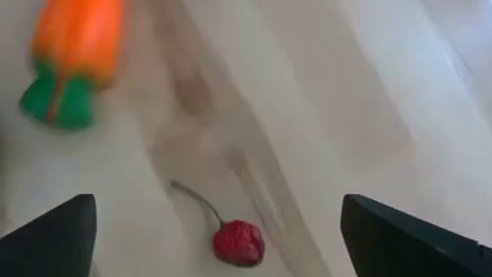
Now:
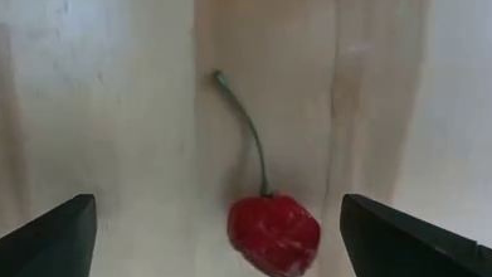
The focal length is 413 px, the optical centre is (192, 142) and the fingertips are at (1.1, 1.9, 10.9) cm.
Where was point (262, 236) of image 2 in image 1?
[231, 246]
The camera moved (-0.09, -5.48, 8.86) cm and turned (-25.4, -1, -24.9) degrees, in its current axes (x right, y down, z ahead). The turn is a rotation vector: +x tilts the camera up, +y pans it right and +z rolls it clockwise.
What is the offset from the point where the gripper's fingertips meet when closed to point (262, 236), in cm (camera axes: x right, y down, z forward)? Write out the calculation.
Same point in image 1: (231, 246)
Lens distortion: small
With the camera's turn undone = (231, 246) rotated by (25.4, 1, 24.9) degrees = (230, 74)
Parallax in y = 74 - 236 = -162 px
Pixels from centre = 74 - 142 = -68 px
Depth = (focal length × move down - pixels from centre × move ahead) / parallax = (413 × (-5.48) - (-68) × 8.86) / (-162) = (-2263.24 - (-602.48)) / (-162) = -1660.76 / (-162) = 10.3 cm
Right of the camera = (x - centre x) × depth / focal length = (262 - 192) × 10.3 / 413 = 1.7 cm
Down from the camera = (y - centre y) × depth / focal length = (236 - 142) × 10.3 / 413 = 2.3 cm
Offset = (right, down, depth) - fingertips = (1.7, 2.3, 10.3) - (1.1, 1.9, 10.9) = (0.6, 0.4, -0.6) cm
Would the fingertips close on that exact spot? yes
